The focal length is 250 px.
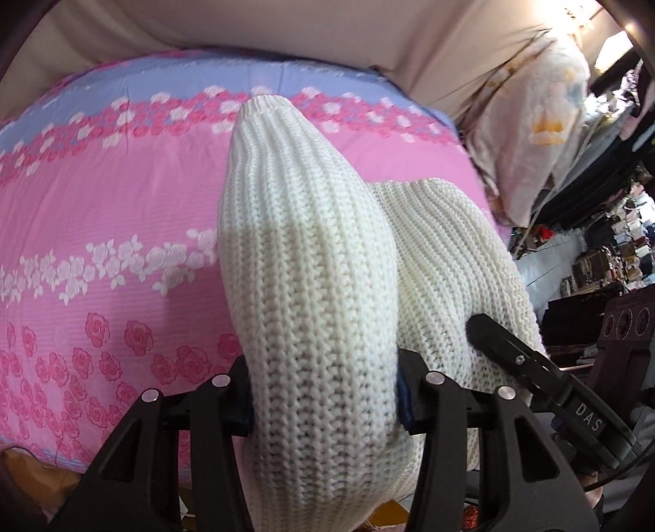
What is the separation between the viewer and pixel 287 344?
0.081 m

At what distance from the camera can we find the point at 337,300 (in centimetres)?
8.6

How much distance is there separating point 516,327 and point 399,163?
15.73 inches

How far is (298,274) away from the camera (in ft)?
0.292

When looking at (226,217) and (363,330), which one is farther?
(226,217)

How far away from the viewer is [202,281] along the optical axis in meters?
0.253

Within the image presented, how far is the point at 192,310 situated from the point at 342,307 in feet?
0.712

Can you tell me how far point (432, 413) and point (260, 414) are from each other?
58 millimetres

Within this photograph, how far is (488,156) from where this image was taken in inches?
21.59

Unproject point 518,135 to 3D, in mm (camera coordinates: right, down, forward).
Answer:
(496, -342, 446)

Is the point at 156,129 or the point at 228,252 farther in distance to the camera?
the point at 156,129

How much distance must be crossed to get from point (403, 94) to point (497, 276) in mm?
627

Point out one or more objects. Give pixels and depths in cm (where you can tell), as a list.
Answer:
- bed [102, 213]
- fluffy pale blanket [531, 123]
- white knit sweater [315, 287]: 8.7 cm

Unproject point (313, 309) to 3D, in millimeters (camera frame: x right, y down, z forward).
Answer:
(-5, 14, 84)

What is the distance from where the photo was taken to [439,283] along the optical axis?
0.471 ft

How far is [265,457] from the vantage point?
6.8 centimetres

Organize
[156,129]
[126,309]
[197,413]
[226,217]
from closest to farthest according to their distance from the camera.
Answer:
[197,413] < [226,217] < [126,309] < [156,129]

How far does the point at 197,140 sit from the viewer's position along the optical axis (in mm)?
305
